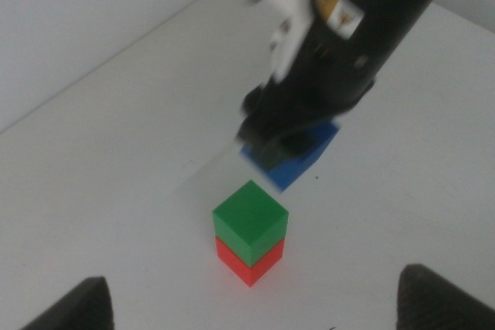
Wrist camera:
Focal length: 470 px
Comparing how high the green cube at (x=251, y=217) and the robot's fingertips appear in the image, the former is higher.
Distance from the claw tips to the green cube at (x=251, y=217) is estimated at 28.9 cm.
